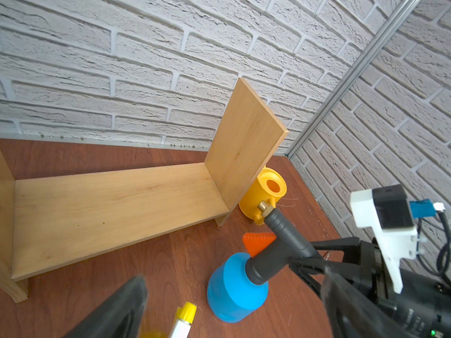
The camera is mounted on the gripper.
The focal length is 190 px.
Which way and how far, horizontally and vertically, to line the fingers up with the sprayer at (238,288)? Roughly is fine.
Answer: Right 0 centimeters, down 21 centimeters
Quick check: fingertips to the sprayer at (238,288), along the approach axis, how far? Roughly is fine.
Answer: 14 centimeters
